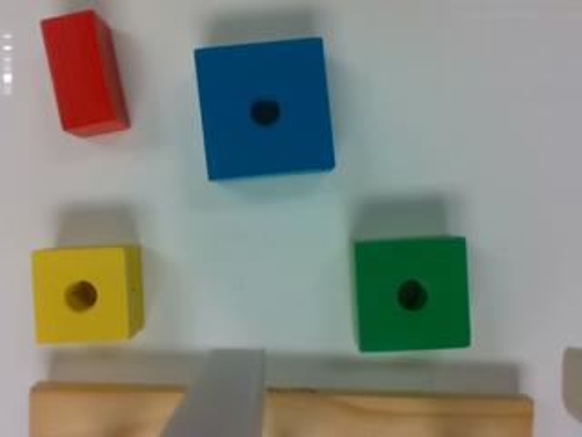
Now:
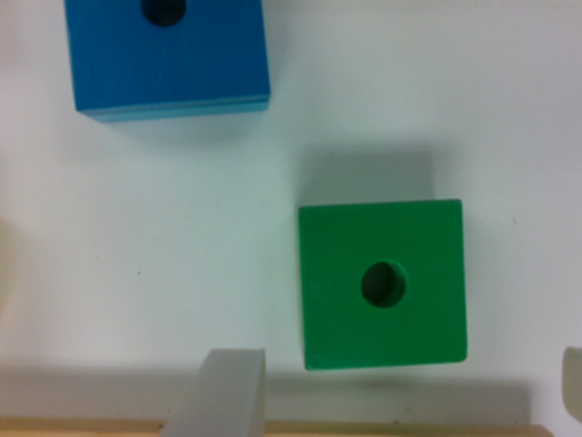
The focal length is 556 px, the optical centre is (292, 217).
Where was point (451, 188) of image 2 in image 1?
[459, 226]
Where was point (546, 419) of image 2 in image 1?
[530, 390]
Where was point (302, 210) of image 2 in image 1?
[357, 244]
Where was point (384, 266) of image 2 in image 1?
[413, 282]
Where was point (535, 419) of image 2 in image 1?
[522, 389]
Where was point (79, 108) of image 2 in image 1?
[210, 178]
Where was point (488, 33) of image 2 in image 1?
[485, 116]
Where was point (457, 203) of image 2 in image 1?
[463, 239]
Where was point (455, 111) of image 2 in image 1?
[462, 172]
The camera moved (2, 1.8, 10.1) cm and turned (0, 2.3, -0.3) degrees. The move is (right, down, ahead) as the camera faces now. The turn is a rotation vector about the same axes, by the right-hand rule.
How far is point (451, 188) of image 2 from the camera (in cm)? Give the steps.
Same point in image 1: (459, 226)
Lens distortion: small
Without the rotation = (459, 226) rotated by (0, -2.3, 0.3) degrees = (435, 227)
Disparity in y = 227 - 188 = 39 px
Pixels from centre = 227 - 217 = 10 px
Depth = (focal length × move down - pixels from centre × move ahead) / disparity = (556 × 1.8 - 10 × 10.1) / 39 = (1000.8 - 101) / 39 = 899.8 / 39 = 23.1 cm
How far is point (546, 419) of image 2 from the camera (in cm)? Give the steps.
Same point in image 1: (530, 390)
Lens distortion: small
Without the rotation = (530, 390) rotated by (0, -2.3, 0.3) degrees = (503, 388)
Disparity in x = 503 - 546 = -43 px
Pixels from centre = 503 - 292 = 211 px
Depth = (focal length × move right - pixels from centre × move ahead) / disparity = (556 × 2 - 211 × 10.1) / (-43) = (1112 - 2131.1) / (-43) = -1019.1 / (-43) = 23.7 cm
